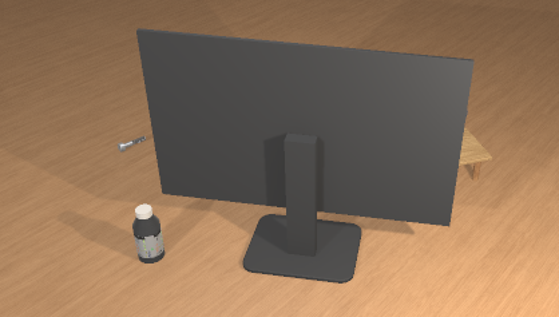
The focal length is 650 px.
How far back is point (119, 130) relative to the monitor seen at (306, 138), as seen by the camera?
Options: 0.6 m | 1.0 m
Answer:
0.6 m
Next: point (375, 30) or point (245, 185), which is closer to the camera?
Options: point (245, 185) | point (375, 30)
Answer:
point (245, 185)
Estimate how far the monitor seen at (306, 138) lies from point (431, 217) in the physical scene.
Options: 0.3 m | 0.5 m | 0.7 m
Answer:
0.3 m
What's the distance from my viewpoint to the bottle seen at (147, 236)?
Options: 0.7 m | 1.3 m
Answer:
1.3 m
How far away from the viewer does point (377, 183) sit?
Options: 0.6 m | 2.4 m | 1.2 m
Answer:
1.2 m
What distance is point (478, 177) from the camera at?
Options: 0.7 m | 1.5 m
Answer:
1.5 m
